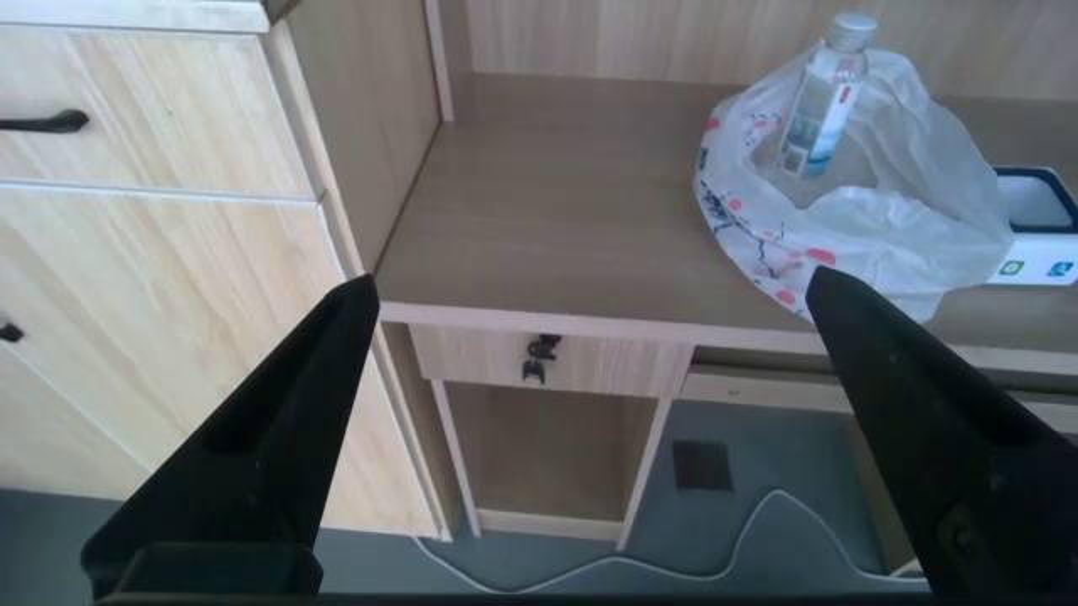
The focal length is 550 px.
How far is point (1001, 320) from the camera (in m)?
0.52
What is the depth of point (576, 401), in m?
1.09
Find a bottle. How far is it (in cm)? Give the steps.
Location: (836, 69)
Opposite edges: (802, 83), (853, 105)
Apparent span = sqrt((853 - 802)**2 + (105 - 83)**2) = 56 px
True span ~ 5.2 cm
Depth = focal length * true span / apparent span = 550 * 5.2 / 56 = 51.1 cm
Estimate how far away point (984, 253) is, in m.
0.49
